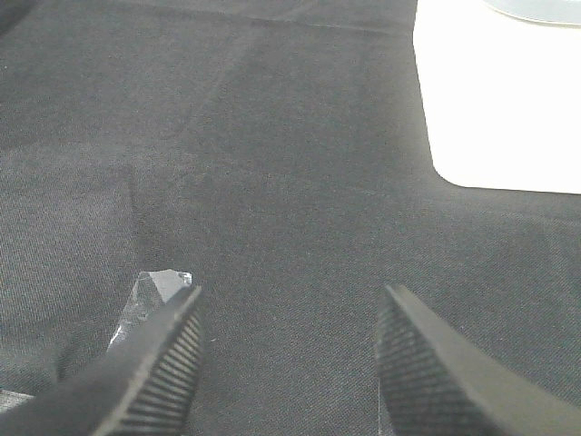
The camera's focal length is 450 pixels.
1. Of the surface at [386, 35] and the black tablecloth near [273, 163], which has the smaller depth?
the black tablecloth near [273, 163]
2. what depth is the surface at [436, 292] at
about 40.4 centimetres
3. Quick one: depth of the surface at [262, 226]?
about 45.0 centimetres
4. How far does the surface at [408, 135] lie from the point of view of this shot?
about 53.1 centimetres
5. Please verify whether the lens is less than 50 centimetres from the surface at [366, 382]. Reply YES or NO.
YES
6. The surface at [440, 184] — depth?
about 48.3 centimetres
